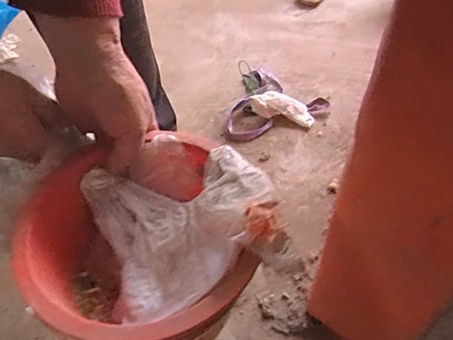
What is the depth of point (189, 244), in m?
0.311
